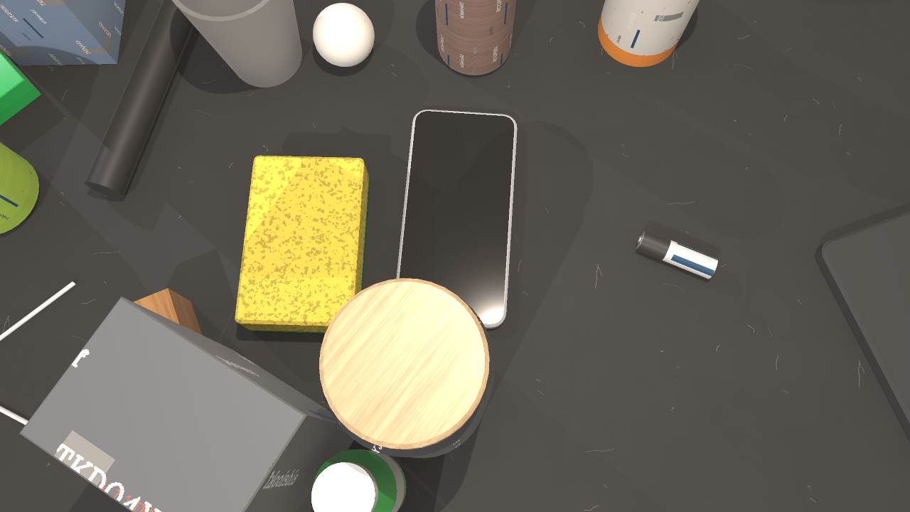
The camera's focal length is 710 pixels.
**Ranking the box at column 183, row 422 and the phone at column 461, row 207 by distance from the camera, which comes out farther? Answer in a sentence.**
Comparing the box at column 183, row 422 with the phone at column 461, row 207, the object at greater depth is the phone.

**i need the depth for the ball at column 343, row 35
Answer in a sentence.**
The ball at column 343, row 35 is at a depth of 47.7 centimetres.

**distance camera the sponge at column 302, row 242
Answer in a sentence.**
The camera depth at the sponge at column 302, row 242 is 44.2 centimetres.

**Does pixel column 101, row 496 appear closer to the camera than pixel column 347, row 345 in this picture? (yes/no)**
no

